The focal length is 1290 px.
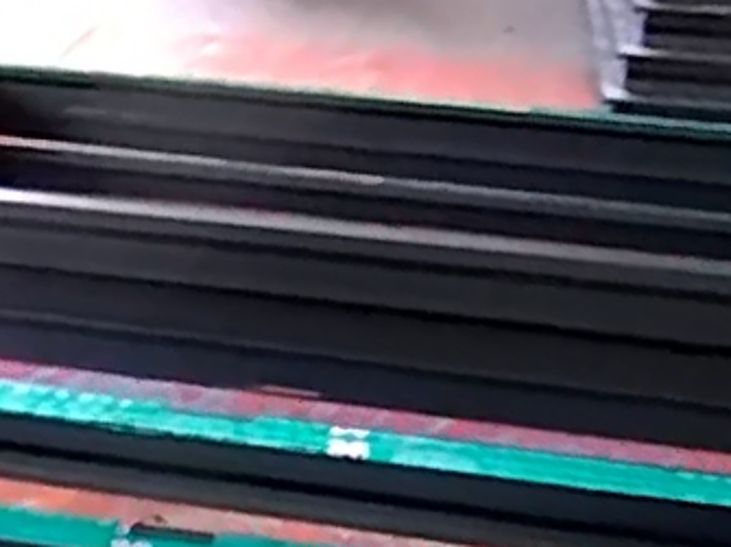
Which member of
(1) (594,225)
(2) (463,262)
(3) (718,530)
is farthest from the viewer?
(1) (594,225)

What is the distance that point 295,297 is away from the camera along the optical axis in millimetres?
1481

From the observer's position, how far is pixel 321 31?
9.551 feet

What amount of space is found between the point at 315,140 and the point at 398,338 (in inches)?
20.48

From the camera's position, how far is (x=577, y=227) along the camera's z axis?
6.050 feet

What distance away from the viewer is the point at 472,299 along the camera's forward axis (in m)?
1.44

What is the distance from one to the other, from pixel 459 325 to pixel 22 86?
84.9cm

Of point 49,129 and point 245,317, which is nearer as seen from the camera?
point 245,317

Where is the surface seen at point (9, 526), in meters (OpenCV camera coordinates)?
(-0.290, 0.206, 1.021)

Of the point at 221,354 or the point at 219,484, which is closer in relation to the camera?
the point at 219,484

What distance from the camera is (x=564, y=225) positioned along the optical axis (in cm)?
186.1

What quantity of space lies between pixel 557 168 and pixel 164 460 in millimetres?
963

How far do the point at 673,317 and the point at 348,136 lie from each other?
24.87 inches

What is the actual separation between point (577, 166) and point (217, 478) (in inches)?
37.95

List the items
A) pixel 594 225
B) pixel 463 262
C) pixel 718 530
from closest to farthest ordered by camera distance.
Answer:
pixel 718 530
pixel 463 262
pixel 594 225

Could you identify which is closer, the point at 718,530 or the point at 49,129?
the point at 718,530

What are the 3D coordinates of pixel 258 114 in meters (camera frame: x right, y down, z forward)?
(-0.157, -0.230, 1.892)

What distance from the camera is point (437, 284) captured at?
1.43 m

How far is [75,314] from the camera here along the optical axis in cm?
152.4

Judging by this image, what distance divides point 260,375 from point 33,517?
1.689 feet

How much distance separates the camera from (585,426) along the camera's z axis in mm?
1490

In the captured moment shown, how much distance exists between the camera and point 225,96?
188.8 cm

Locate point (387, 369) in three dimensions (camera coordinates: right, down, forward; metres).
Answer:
(0.025, 0.111, 1.491)
